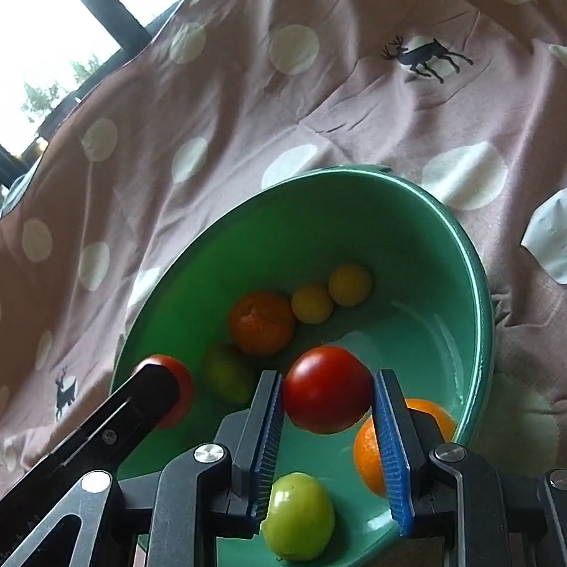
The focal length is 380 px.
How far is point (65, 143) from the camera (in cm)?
47.4
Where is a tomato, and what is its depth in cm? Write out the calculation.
Location: (328, 388)
Edges: (295, 360), (356, 421)
Apparent size = √((356 - 295)² + (421 - 360)²) = 86 px
True size ≈ 2.7 cm
Depth = focal length × true size / apparent size = 380 × 2.7 / 86 = 11.9 cm
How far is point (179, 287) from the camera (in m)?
0.230
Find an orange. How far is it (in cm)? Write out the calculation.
Location: (259, 320)
Edges: (231, 338), (290, 309)
Apparent size = √((290 - 231)² + (338 - 309)²) = 66 px
True size ≈ 4.2 cm
Depth = focal length × true size / apparent size = 380 × 4.2 / 66 = 24.2 cm
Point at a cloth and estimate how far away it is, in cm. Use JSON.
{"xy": [266, 78], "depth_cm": 43.2}
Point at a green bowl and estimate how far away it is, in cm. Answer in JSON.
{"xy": [425, 323], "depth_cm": 19.5}
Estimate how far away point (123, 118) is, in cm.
47.9
